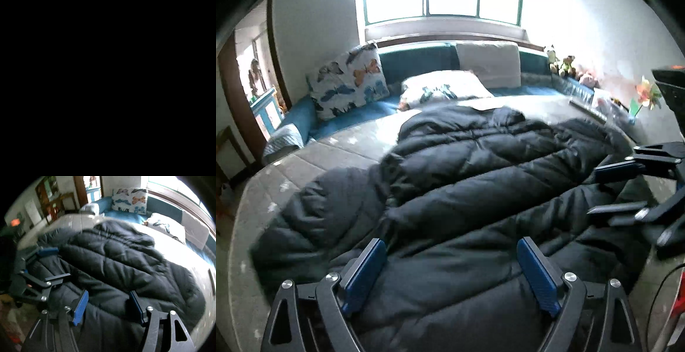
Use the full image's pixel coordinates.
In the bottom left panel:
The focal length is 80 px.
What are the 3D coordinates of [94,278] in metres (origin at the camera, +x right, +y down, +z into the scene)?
(-0.023, 0.015, 0.133)

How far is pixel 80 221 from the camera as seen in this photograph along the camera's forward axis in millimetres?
337

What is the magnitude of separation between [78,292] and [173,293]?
155mm

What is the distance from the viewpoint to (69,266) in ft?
0.488

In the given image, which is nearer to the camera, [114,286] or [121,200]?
[114,286]

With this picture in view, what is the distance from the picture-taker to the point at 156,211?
2.742ft

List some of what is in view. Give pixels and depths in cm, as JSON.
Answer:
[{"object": "mattress", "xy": [75, 220], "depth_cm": 34.4}, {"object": "jacket", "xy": [114, 256], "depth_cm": 14.3}]

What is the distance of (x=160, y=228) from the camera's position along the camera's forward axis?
0.668m

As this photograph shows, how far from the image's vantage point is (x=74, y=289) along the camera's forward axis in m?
0.128

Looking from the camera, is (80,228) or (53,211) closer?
(80,228)

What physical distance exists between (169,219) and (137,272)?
1.096 metres

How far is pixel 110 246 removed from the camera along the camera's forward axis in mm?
153

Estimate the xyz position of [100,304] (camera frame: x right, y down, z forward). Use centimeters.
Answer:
(-1.1, 5.1, 10.9)

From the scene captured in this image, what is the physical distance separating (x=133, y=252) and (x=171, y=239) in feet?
0.805

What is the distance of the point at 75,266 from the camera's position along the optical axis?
0.147 metres

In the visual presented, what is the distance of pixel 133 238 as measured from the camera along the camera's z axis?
6.63 inches

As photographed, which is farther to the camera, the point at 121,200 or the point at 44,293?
the point at 121,200

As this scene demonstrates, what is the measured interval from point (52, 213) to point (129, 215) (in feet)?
6.568
